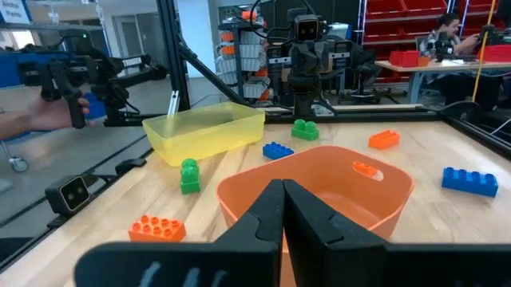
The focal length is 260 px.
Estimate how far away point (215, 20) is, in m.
4.135
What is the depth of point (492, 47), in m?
2.120
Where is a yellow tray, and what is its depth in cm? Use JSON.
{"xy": [194, 134], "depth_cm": 52.5}
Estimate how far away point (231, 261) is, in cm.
3.4
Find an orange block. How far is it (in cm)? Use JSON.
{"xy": [155, 229], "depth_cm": 32.3}
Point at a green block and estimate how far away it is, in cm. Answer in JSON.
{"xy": [304, 131], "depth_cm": 62.3}
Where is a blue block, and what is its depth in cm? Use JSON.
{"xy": [477, 183], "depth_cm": 36.9}
